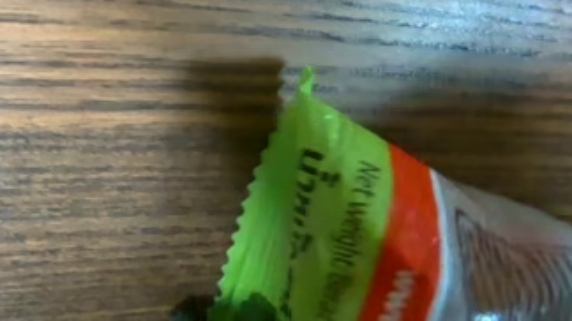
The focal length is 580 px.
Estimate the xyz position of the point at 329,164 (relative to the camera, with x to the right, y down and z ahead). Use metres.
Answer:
(0.006, 0.001, 0.091)

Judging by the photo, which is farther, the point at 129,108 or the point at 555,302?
the point at 555,302

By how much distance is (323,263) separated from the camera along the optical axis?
92mm

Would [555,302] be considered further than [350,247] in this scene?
Yes

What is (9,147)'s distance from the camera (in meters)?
0.077

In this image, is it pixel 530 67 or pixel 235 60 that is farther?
pixel 530 67

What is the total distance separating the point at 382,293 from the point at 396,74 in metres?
0.036

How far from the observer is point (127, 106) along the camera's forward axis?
0.271 ft

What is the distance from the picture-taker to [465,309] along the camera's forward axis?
104 mm

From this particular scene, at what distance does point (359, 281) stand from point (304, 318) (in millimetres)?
11

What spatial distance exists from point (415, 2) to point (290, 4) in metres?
0.023

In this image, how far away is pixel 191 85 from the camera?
0.086m

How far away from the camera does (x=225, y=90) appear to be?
8.8 cm

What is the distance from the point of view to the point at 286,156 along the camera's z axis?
9.2cm

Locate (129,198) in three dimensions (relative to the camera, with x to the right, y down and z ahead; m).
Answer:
(-0.024, 0.006, 0.087)

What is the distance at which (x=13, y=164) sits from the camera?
78mm

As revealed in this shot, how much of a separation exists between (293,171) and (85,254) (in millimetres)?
35

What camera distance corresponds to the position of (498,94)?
0.363 feet

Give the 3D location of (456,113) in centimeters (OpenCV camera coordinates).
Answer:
(3.1, -0.9, 10.8)

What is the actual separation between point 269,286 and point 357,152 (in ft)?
0.084

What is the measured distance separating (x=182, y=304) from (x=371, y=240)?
3.3 cm
